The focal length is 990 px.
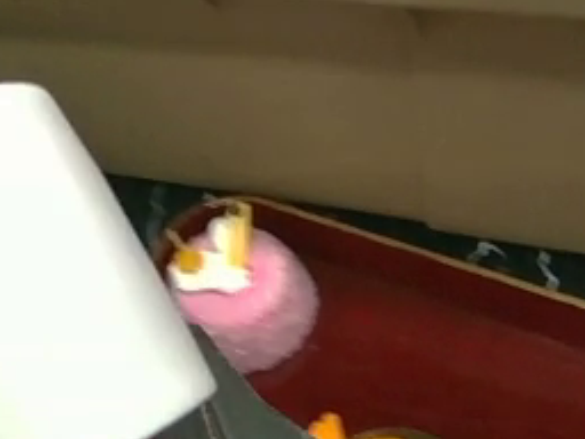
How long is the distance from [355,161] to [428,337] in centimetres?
6.8

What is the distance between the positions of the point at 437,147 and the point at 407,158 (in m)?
0.01

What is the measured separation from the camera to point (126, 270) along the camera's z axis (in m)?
0.11

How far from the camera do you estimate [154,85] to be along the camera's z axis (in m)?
0.35

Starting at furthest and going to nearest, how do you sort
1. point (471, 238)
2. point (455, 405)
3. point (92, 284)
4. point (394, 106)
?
1. point (471, 238)
2. point (455, 405)
3. point (394, 106)
4. point (92, 284)

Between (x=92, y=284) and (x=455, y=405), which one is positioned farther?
(x=455, y=405)

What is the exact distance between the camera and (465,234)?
1.258 feet

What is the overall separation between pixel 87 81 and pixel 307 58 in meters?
0.09

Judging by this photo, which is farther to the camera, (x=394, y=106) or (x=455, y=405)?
(x=455, y=405)

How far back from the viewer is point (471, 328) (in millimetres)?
368

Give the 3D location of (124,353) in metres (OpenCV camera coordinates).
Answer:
(-0.018, 0.014, 0.104)

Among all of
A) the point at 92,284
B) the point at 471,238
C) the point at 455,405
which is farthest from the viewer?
the point at 471,238

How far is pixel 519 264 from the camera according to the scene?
15.15 inches

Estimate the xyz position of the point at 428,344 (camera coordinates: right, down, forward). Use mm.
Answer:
(46, 44, 367)

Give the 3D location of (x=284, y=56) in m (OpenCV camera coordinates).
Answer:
(-0.004, -0.051, 0.317)

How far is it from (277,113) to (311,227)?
56 millimetres

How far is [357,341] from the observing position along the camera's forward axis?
0.37 metres

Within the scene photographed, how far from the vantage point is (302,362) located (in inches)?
14.52

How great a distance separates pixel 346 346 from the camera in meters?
0.37

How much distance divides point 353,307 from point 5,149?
0.929 ft

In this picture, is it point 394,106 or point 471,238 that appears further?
point 471,238

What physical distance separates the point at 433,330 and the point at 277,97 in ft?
0.34

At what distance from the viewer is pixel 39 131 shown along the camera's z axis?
0.350 ft
